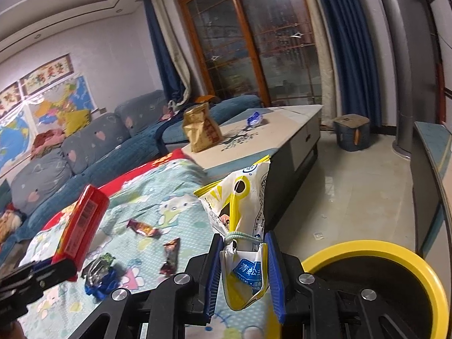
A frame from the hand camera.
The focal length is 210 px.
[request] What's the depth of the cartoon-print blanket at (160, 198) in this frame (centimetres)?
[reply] 43.8
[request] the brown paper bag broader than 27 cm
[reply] no
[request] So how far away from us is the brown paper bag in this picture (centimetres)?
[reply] 108.2
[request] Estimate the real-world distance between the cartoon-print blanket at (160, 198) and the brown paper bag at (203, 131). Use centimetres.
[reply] 73.0
